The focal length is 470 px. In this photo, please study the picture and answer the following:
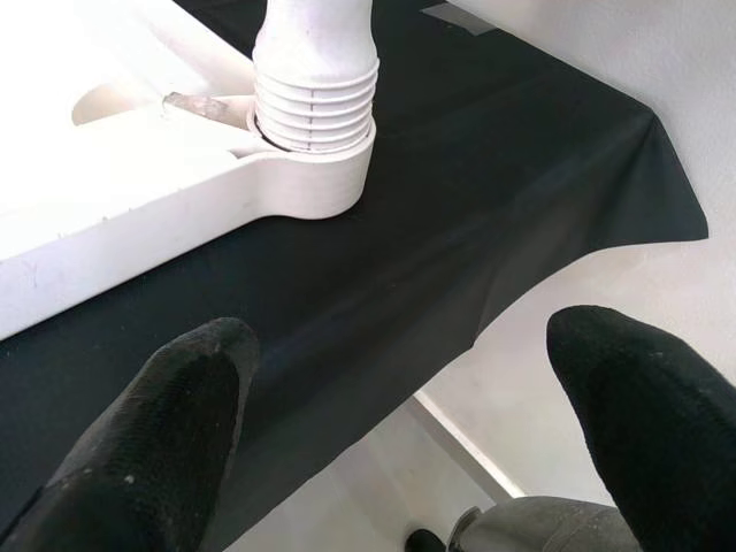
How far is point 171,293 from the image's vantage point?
0.631 feet

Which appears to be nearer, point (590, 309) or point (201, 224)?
point (590, 309)

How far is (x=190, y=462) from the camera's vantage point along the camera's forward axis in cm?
6.7

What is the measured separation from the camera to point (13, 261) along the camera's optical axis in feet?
0.51

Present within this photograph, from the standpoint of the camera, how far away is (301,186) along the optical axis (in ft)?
0.71

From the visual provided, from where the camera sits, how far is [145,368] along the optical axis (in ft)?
0.24

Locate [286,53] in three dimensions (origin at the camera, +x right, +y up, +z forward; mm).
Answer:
(-35, 87, 181)

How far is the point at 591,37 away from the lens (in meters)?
0.39

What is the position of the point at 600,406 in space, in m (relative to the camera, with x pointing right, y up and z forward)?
(0.038, -0.022, 0.081)

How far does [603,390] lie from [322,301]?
0.14 m

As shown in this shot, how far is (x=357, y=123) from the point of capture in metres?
0.21

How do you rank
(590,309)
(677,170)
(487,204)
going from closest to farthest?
(590,309) < (487,204) < (677,170)

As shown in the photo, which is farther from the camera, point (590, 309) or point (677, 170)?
point (677, 170)

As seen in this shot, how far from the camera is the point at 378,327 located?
0.730ft

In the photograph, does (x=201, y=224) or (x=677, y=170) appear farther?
(x=677, y=170)

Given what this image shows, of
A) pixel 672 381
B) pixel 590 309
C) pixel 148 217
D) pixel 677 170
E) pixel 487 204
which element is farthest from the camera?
pixel 677 170

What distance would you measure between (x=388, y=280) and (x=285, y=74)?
0.10m

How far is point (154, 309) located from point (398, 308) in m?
0.11

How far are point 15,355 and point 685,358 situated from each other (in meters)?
0.20

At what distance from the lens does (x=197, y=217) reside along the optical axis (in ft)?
0.66

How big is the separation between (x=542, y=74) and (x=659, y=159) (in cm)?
11.2

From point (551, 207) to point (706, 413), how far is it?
254mm

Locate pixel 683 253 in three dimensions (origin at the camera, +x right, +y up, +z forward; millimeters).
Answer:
(272, 22, 419)
